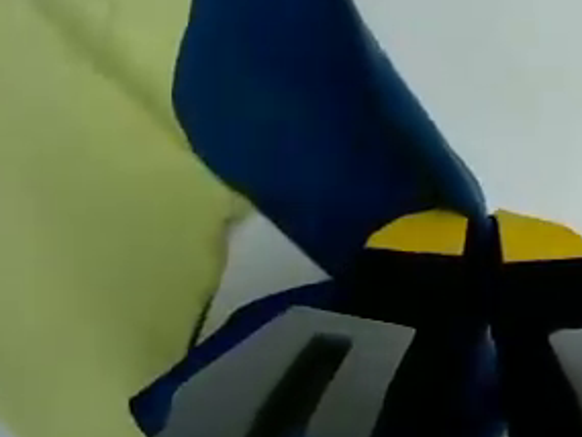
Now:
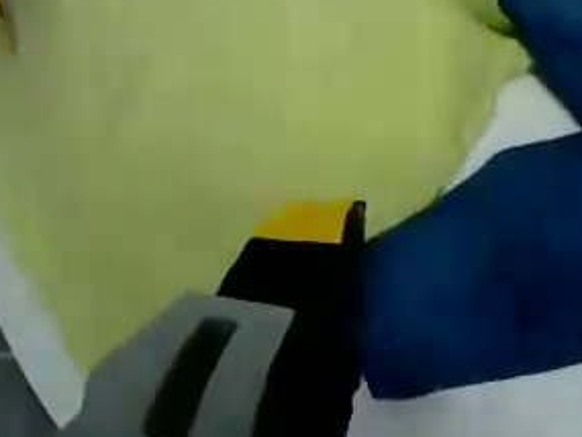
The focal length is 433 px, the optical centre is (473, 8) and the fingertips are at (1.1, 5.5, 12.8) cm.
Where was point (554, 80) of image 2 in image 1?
[281, 226]
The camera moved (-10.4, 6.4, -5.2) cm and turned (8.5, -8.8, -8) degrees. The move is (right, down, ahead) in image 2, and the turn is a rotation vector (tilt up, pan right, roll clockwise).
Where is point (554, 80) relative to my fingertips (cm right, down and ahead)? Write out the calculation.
Match in image 1: (281, 226)
Lens distortion: too large to triangulate
Estimated depth ≈ 18.9 cm
Right of the camera = (x - centre x) * depth / focal length = (554 - 473) * 18.9 / 433 = 3.5 cm
Down from the camera = (y - centre y) * depth / focal length = (80 - 8) * 18.9 / 433 = 3.1 cm
From the fingertips = (right, down, depth) - fingertips = (3.5, 3.1, 18.9) - (1.1, 5.5, 12.8) = (2.4, -2.4, 6.1) cm
Is that point where the fingertips would close? no
